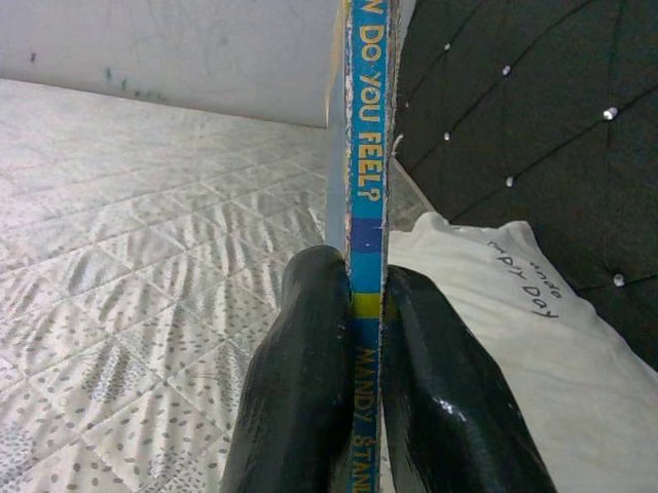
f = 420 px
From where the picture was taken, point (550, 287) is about 540 mm away.
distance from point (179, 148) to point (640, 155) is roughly 922 mm
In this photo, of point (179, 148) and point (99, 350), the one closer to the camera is point (99, 350).
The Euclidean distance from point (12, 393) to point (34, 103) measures 903 mm.
